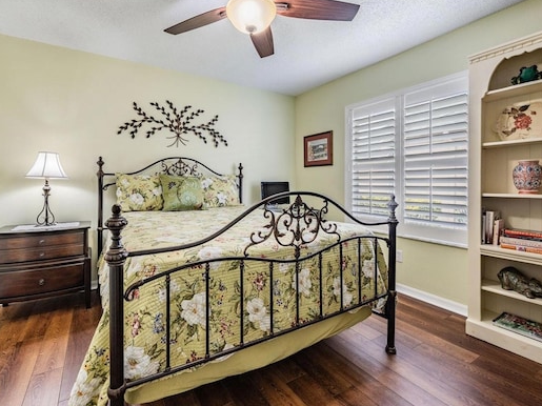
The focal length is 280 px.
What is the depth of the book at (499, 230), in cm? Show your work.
Edge pixels: (499, 218), (498, 245)
Physical span ≈ 19.9 cm
Apparent span = √((499 - 498)² + (245 - 218)²) = 27 px
Distance = focal length · physical span / apparent span = 280 · 19.9 / 27 = 206.4 cm
